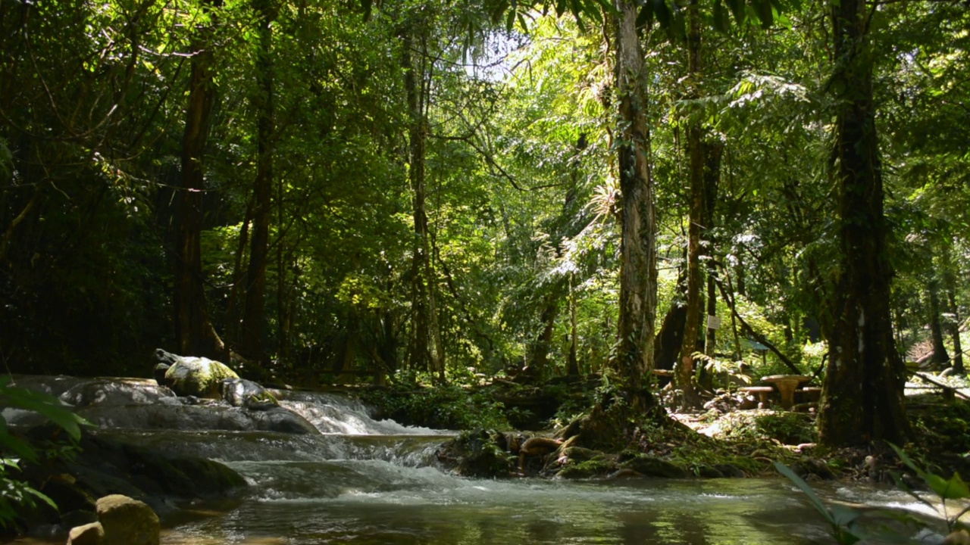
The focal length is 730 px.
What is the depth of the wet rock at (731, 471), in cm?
844.9
